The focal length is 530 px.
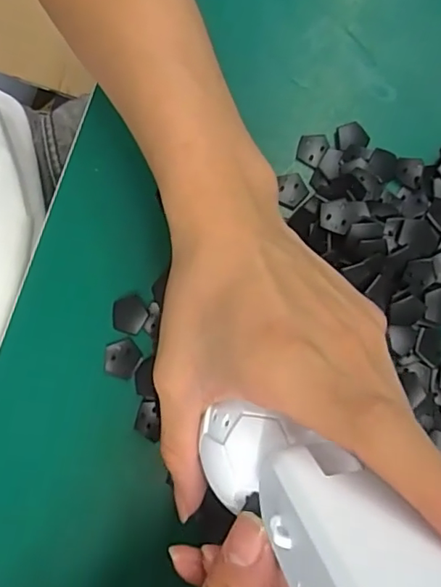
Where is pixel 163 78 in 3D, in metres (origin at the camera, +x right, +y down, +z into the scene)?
(-0.025, -0.096, 0.226)

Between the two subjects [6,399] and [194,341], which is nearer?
[194,341]

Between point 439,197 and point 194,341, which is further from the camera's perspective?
point 439,197

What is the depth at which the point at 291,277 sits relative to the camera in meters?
0.204

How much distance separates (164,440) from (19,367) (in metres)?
0.124

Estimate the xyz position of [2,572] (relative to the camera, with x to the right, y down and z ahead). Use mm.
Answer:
(-104, 132, 275)

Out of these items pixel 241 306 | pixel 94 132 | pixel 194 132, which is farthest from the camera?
pixel 94 132

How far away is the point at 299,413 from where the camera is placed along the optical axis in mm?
165

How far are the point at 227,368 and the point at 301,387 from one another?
3.5 cm

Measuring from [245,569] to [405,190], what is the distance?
196 millimetres

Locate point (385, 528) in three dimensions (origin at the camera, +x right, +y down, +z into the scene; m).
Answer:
(0.041, 0.058, 0.141)

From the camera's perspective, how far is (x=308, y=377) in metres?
0.165

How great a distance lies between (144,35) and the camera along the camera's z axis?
0.745ft

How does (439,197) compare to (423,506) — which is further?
(439,197)

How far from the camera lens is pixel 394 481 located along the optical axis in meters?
0.143

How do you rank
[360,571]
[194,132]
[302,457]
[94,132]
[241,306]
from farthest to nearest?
[94,132]
[194,132]
[241,306]
[302,457]
[360,571]

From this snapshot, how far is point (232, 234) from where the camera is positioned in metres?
0.215

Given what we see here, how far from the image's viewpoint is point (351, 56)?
0.954 feet

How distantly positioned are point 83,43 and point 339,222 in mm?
156

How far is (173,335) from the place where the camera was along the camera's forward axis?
0.211 m

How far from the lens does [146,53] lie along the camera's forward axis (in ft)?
0.746

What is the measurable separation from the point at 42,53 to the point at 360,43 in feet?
2.713

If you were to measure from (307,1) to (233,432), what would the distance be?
251mm
